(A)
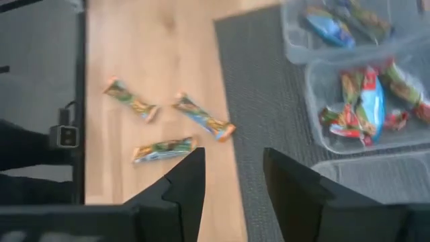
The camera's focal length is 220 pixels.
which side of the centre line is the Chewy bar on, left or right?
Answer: left
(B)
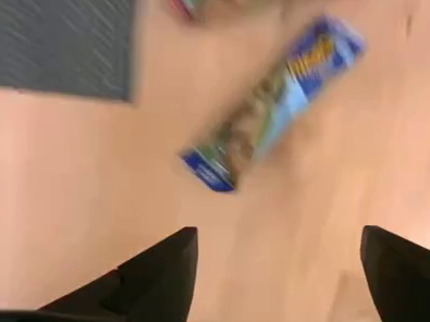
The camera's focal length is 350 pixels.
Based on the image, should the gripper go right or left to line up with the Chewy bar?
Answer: right
